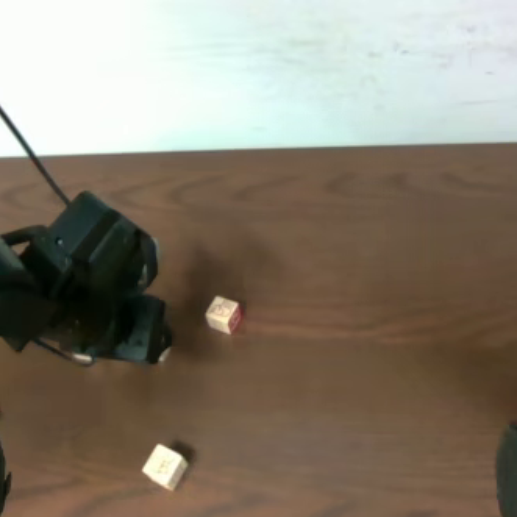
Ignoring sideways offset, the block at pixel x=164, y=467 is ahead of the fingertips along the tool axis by 12.1 in.
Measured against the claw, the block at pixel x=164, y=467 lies left.
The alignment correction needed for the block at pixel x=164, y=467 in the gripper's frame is 3.1 in to the left and 12.1 in down.
